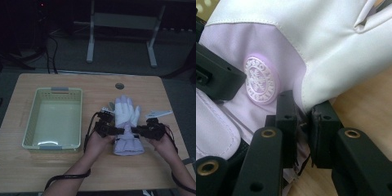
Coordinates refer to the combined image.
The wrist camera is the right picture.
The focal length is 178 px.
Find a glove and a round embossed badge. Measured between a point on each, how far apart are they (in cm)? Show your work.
Glove: at (322, 45), depth ≈ 8.3 cm
Round embossed badge: at (259, 81), depth ≈ 9.7 cm
Offset in the image plane ≈ 3.5 cm
Depth offset = 9.7 - 8.3 = 1.4 cm
Total distance = √(offset in the image plane² + depth offset²) = √(3.5² + 1.4²) = 3.8 cm
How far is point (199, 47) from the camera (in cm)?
8.5
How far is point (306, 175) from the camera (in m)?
0.140
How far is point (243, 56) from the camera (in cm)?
9.6
